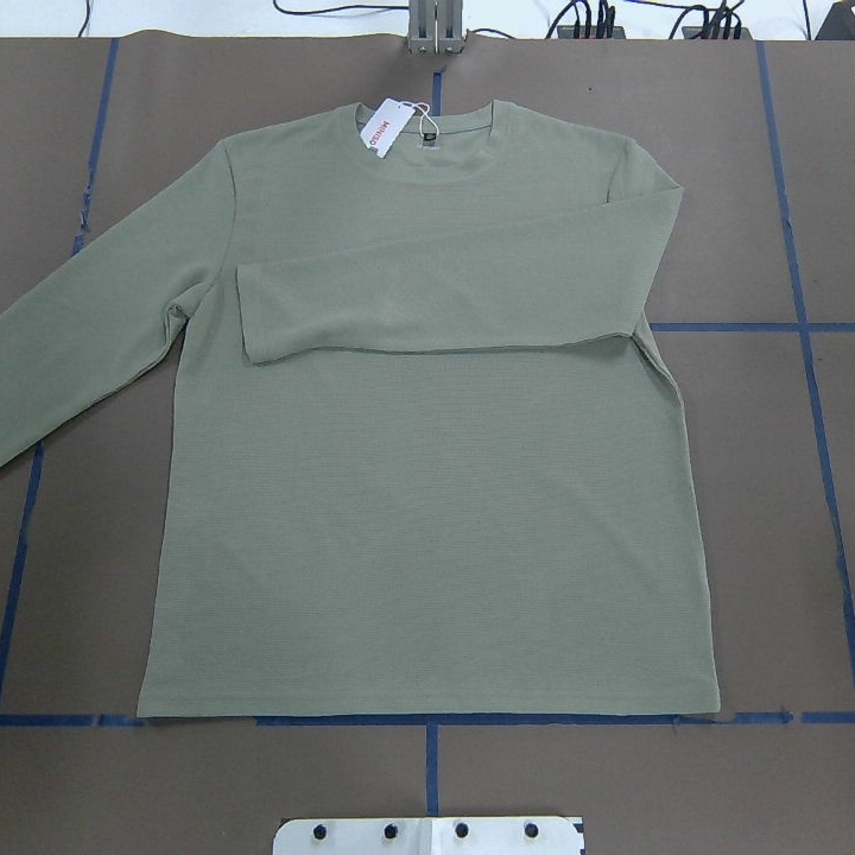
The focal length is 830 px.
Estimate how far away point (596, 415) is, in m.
0.860
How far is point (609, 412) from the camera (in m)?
0.863
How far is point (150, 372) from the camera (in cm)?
87.1
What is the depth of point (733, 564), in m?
0.813
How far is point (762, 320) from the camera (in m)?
0.904
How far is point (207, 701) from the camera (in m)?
0.756
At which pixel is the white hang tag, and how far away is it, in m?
(388, 121), 0.984 m
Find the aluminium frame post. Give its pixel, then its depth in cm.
(436, 26), 99.0 cm
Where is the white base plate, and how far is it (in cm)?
(441, 834), 70.4 cm
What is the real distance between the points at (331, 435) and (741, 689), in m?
0.464
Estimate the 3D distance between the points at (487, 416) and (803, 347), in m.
0.351
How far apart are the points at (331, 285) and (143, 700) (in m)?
0.456
